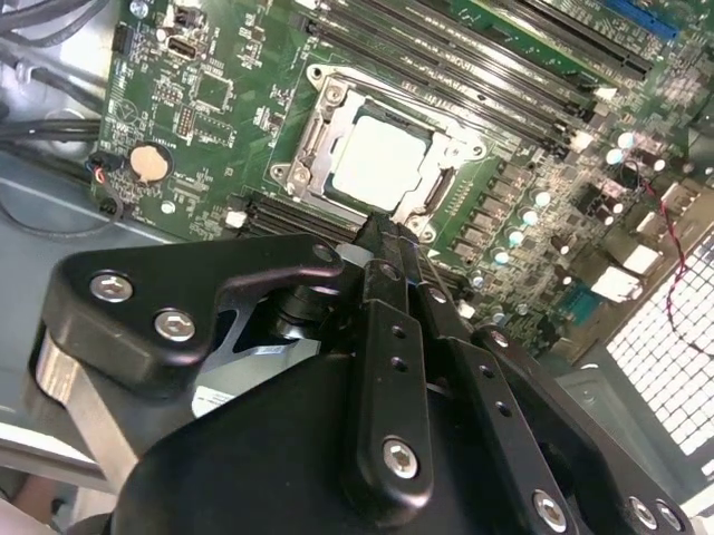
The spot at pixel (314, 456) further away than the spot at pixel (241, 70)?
no
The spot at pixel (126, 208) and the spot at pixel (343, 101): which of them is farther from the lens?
the spot at pixel (126, 208)
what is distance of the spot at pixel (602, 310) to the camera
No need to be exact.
11 inches
